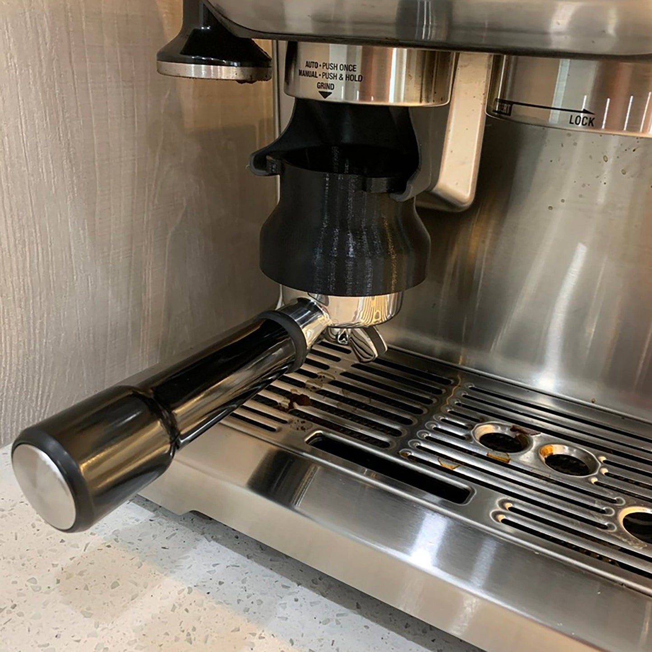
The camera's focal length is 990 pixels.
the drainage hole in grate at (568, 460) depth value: 39 centimetres
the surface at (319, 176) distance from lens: 33 centimetres
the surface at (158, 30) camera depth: 43 centimetres
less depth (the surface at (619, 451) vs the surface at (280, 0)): the surface at (280, 0)
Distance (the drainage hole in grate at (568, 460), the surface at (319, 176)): 16 centimetres
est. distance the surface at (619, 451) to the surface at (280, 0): 22 centimetres
